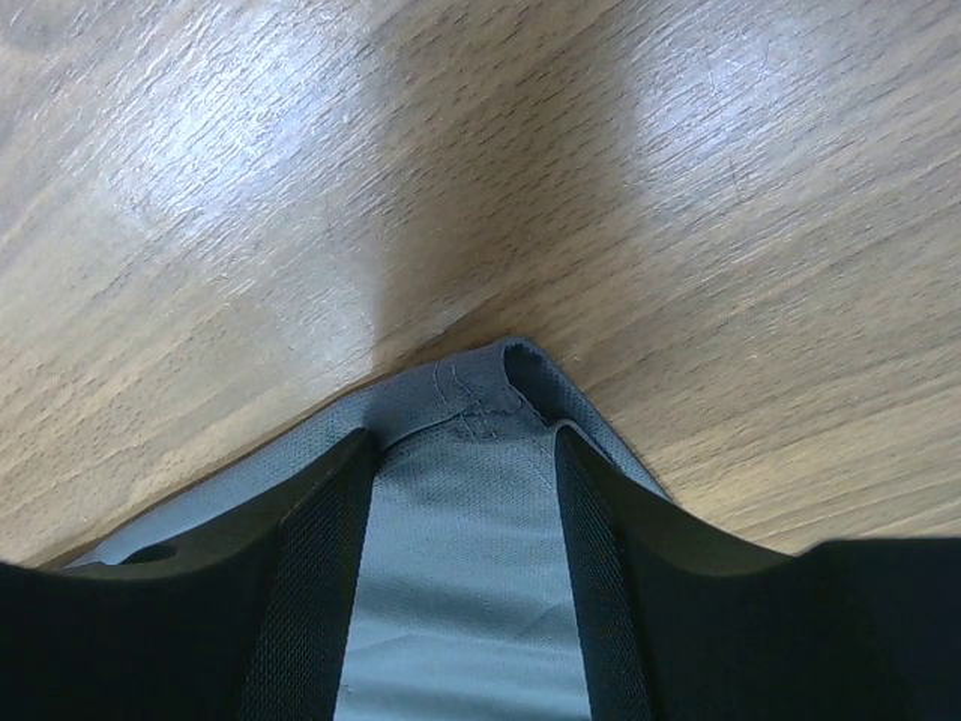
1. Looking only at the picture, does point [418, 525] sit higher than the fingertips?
No.
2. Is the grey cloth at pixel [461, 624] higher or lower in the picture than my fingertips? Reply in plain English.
The grey cloth at pixel [461, 624] is lower in the picture.
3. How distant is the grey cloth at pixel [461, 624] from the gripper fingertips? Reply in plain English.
Distance is 0.091 metres.
